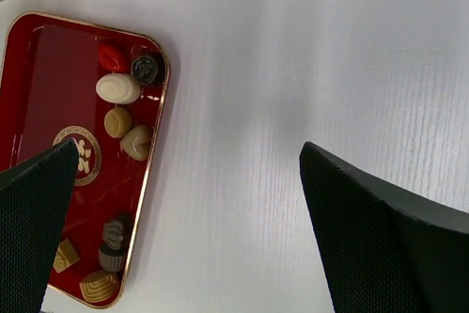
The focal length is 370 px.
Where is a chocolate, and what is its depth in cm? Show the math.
Pixel: (112, 260)
Edge pixels: (99, 255), (124, 262)
Apparent span = √((124 - 99)² + (262 - 255)²) = 26 px
True span ≈ 2.3 cm
Depth = focal length · true span / apparent span = 370 · 2.3 / 26 = 32.7 cm
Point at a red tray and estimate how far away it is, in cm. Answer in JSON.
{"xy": [49, 103], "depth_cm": 34.6}
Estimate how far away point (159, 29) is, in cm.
30.7
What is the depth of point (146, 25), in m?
0.311
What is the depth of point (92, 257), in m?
0.337
